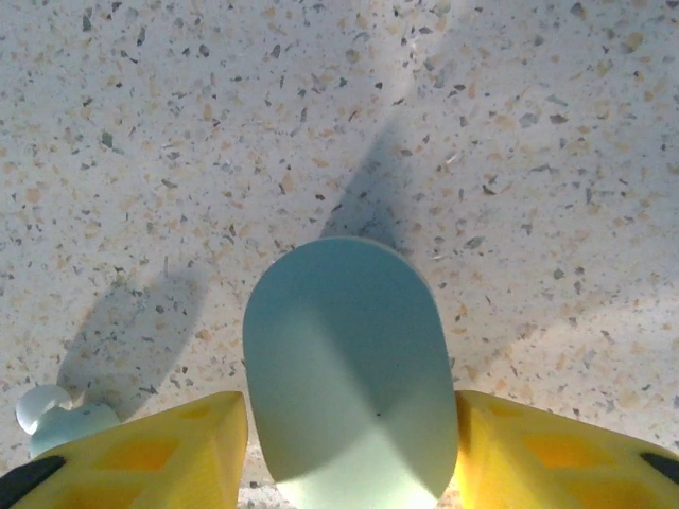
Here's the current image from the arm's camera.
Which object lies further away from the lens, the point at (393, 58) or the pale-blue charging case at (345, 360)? point at (393, 58)
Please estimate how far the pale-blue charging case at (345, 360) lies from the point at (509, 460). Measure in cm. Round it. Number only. 3
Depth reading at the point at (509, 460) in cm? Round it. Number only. 6
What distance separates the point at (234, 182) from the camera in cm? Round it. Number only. 11
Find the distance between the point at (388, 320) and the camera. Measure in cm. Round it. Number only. 7
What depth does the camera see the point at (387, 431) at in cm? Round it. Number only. 7
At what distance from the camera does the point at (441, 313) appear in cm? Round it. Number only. 10
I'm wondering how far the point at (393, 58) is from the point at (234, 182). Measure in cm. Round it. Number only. 5
